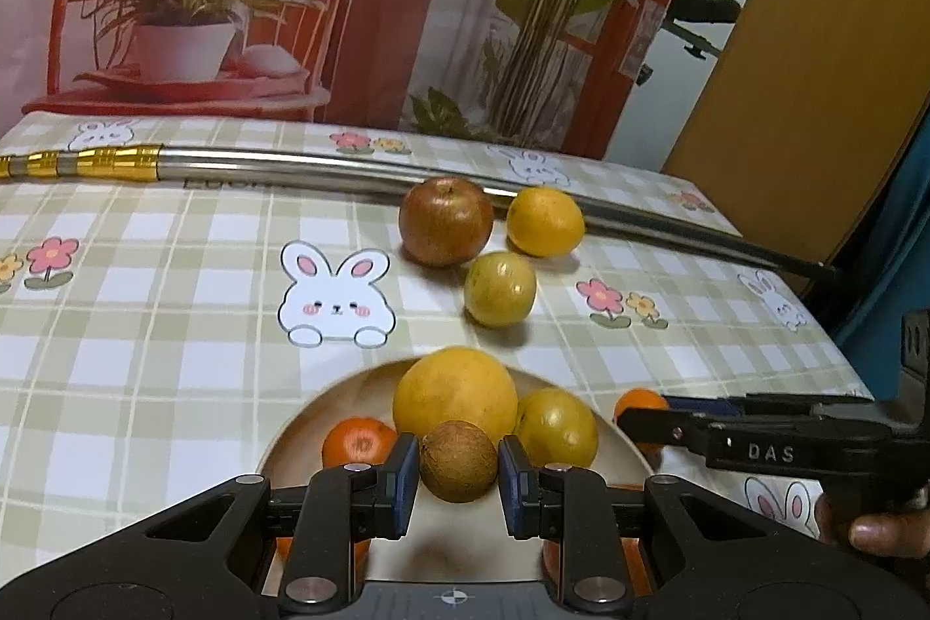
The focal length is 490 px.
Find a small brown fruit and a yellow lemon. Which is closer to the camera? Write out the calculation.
Small brown fruit: at (459, 458), depth ≈ 13.7 cm
Yellow lemon: at (546, 224), depth ≈ 35.7 cm
Comparison: 13.7 < 35.7
Closer: small brown fruit
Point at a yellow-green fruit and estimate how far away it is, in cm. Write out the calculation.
Location: (499, 284)
Edge pixels: (500, 251), (500, 327)
Size in pixels = 327 - 251 = 76 px
Actual size ≈ 4.6 cm
Distance from the camera = focal length × actual size / size in pixels = 490 × 4.6 / 76 = 29.7 cm
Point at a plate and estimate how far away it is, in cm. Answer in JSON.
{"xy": [455, 544], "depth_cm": 20.6}
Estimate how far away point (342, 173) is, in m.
0.365
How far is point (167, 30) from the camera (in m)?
0.463
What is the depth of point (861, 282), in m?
0.590
